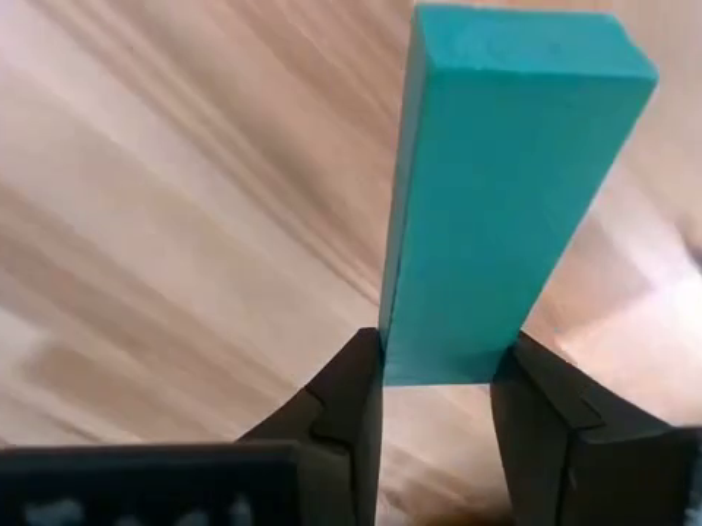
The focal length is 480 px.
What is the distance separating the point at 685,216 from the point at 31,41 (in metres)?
0.166

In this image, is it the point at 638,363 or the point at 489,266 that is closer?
the point at 489,266

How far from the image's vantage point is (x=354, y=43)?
0.343ft

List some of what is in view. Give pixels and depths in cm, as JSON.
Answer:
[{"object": "green bar block", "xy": [497, 190], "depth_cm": 6.0}]

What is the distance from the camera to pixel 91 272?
157 millimetres

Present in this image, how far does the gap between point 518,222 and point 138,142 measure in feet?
0.341

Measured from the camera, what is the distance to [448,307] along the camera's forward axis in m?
0.080

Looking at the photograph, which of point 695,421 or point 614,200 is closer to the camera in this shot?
point 614,200

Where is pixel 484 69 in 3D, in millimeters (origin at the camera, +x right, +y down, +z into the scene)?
(14, -20, 48)

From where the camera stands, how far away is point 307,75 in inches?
4.34

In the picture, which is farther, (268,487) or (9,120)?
(9,120)

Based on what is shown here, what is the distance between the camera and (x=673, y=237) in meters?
0.119

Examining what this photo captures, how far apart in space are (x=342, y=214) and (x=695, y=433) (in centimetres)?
10.3

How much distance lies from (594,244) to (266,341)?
108 millimetres

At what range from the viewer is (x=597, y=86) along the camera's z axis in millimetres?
49

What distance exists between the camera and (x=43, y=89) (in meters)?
0.122

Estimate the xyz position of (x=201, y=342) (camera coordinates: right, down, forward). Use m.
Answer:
(-0.052, 0.028, 0.170)

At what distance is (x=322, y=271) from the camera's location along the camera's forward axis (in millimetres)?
143
